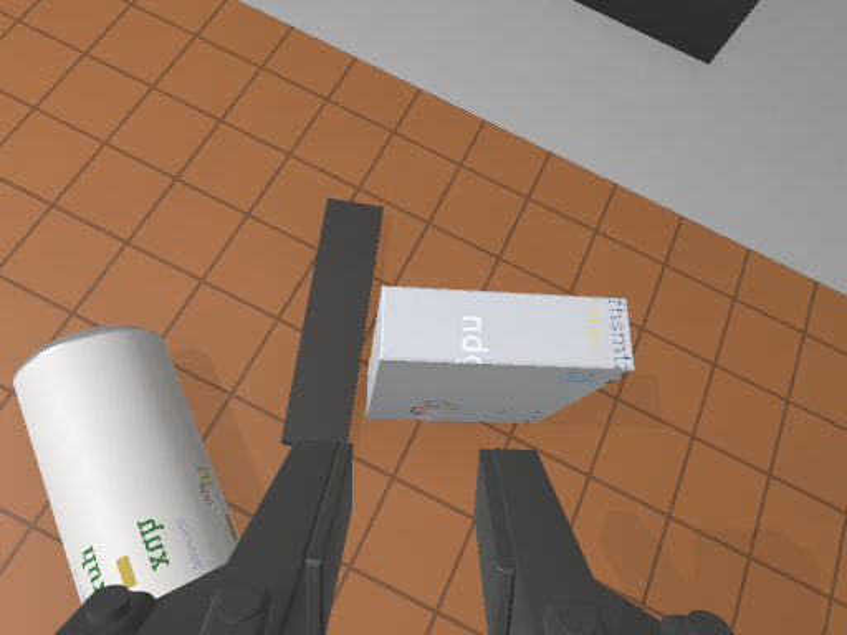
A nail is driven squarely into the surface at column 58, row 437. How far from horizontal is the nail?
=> 65°
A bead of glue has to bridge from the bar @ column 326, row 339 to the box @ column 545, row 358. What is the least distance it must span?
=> 0.4 centimetres
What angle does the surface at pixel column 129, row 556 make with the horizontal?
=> 3°
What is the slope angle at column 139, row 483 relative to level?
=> 17°
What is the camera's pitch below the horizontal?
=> 69°
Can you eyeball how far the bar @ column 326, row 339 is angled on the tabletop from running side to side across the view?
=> 84°
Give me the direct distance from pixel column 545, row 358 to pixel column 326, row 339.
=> 11.9 centimetres
